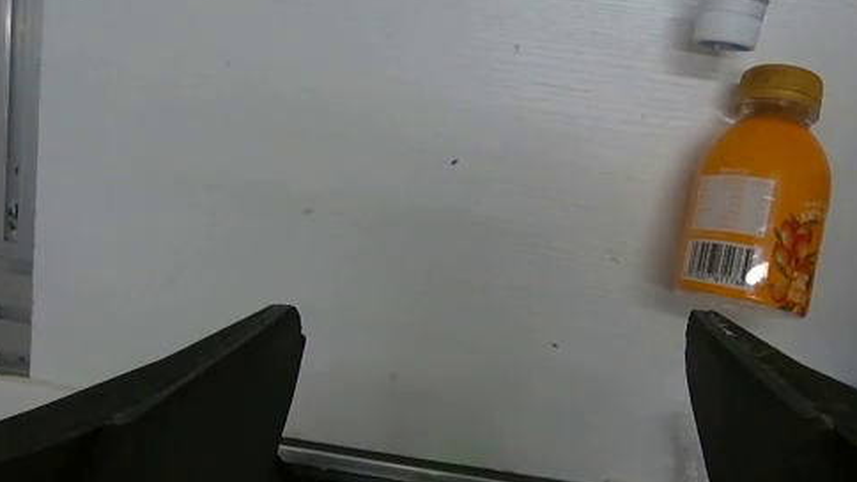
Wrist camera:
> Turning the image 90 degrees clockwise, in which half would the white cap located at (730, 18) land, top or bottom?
bottom
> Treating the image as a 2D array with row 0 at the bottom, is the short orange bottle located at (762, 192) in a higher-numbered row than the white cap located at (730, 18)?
no
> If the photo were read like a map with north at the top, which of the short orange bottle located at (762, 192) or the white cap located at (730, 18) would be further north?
the white cap
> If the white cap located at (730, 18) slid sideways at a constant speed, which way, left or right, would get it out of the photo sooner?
right
